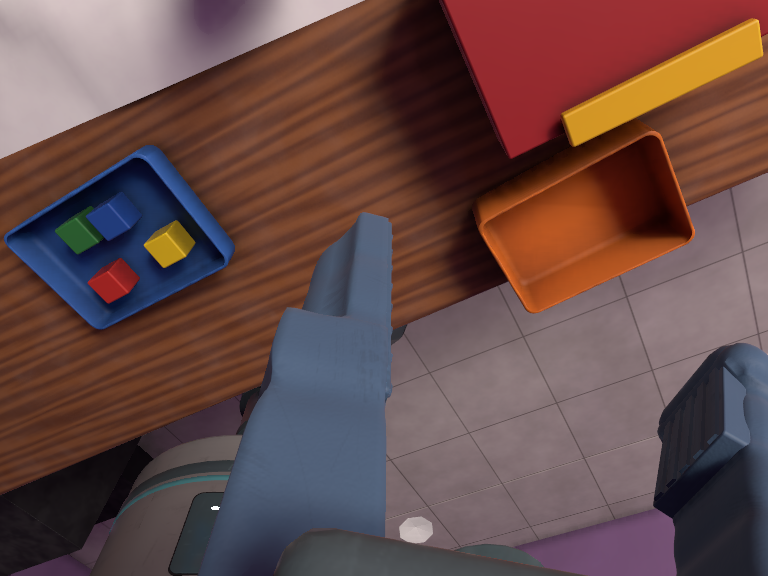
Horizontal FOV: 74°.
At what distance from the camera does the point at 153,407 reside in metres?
0.610

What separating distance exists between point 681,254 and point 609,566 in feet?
3.955

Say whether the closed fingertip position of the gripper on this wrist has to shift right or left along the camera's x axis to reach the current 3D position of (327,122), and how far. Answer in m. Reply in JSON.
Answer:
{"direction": "left", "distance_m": 0.046}

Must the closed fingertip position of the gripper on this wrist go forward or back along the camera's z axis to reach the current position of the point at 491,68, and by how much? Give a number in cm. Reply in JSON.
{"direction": "forward", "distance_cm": 17.9}

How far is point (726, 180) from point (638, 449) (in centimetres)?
155.2

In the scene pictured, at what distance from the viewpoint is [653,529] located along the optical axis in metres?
1.860

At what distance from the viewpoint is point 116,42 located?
15.31 inches

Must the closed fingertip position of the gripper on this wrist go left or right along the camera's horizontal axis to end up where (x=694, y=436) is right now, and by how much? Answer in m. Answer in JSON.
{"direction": "right", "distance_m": 0.074}

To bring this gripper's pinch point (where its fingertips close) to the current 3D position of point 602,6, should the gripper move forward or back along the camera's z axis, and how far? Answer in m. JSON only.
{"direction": "forward", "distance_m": 0.159}

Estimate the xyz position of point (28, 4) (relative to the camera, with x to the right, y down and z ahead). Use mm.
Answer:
(-262, -209, 376)

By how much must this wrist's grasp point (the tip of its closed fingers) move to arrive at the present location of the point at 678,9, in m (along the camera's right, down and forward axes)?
(0.181, -0.163, 0.159)

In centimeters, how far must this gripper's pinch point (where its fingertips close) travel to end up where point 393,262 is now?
34.6

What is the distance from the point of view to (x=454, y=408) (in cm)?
164.8

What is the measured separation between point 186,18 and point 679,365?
1.610 metres

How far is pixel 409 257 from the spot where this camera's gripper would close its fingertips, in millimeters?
344

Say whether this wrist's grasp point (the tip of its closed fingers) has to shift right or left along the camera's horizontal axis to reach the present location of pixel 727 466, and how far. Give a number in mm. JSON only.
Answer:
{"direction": "right", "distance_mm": 74}

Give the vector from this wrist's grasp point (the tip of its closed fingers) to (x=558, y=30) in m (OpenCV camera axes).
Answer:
(0.110, -0.154, 0.167)

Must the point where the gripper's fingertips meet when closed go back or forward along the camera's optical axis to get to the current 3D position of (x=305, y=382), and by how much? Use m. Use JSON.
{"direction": "back", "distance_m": 0.071}

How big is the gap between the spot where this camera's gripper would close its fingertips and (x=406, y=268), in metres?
0.350

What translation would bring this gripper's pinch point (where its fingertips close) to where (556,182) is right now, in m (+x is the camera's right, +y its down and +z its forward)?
(0.136, -0.076, 0.246)
